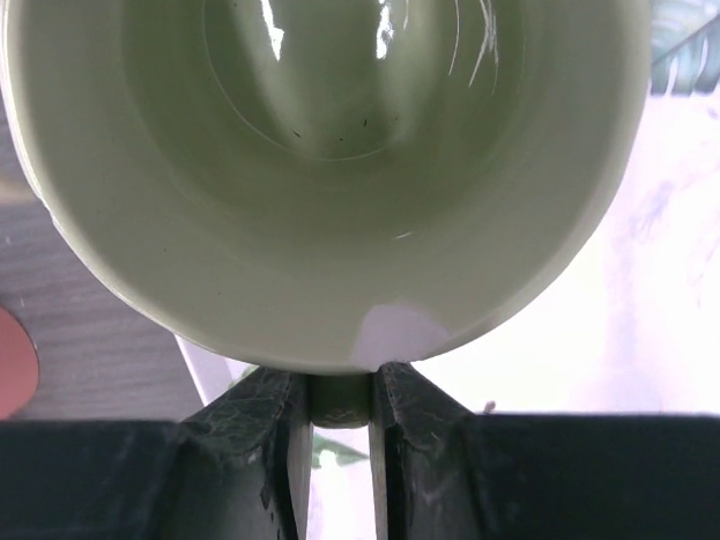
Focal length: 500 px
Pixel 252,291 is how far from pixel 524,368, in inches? 7
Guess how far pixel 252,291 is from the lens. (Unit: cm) 11
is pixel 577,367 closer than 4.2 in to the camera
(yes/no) no
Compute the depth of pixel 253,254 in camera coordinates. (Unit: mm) 115
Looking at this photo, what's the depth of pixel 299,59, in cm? 13
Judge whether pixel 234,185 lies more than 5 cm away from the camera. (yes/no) yes
